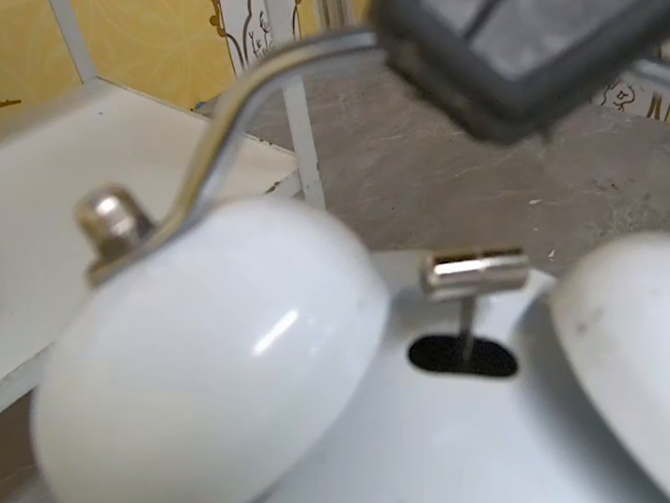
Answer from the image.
Q: The point at (113, 43) to the point at (7, 214), how far? In cm, please. Tell me briefly.
A: Just about 45.4 centimeters.
Q: The point at (191, 125) to the point at (9, 230), how far? In cm, please. Tell me briefly.
A: Just about 10.5 centimeters.
Q: The point at (191, 125) and the point at (113, 43): which of them is farther from the lens? Tell me briefly.
A: The point at (113, 43), by depth.
Q: Is the point at (129, 4) farther from the camera than the point at (7, 214)?
A: Yes.
Q: Tell me how far into the scene the point at (9, 230) sits, measured from the camera. In cm, please. Answer in a sentence.
A: It's roughly 30.8 centimeters from the lens.
